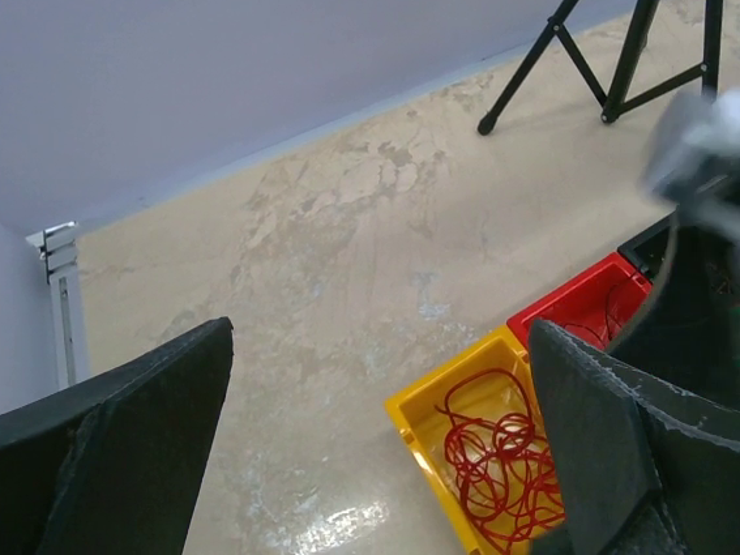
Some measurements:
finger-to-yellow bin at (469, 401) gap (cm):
33.0
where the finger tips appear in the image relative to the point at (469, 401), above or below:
above
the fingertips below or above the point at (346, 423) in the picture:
above
